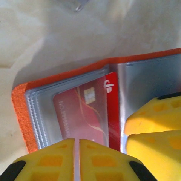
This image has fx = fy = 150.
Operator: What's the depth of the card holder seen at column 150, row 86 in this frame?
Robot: roughly 137 mm
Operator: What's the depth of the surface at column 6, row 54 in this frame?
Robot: roughly 74 mm
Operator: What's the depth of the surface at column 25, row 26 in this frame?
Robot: roughly 77 mm
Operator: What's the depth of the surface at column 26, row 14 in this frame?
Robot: roughly 76 mm
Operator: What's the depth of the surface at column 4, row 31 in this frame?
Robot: roughly 71 mm
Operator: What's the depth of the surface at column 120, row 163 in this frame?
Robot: roughly 63 mm
